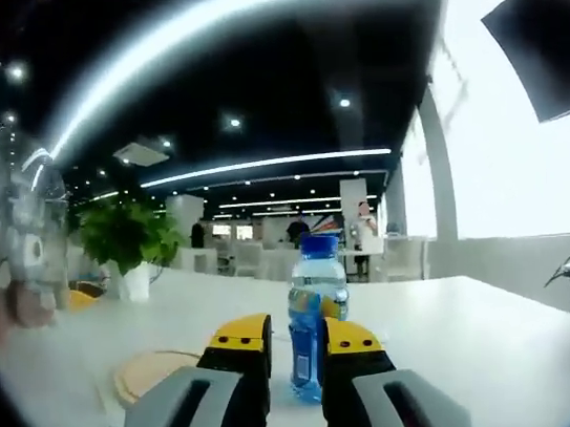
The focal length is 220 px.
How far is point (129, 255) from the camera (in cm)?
46.9
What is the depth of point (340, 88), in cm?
254.1
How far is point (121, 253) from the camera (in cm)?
46.1
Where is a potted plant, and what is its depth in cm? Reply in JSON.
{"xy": [127, 237], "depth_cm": 47.3}
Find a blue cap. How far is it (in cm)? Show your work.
Pixel: (312, 244)
Edge pixels: (300, 245), (337, 245)
Span in the image = 337 − 300 = 37 px
True span ≈ 4.0 cm
Depth = focal length × true span ÷ span in the image = 220 × 4.0 ÷ 37 = 23.8 cm
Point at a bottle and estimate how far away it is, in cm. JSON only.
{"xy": [319, 293], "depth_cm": 21.6}
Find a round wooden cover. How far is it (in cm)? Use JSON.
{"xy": [148, 368], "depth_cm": 19.7}
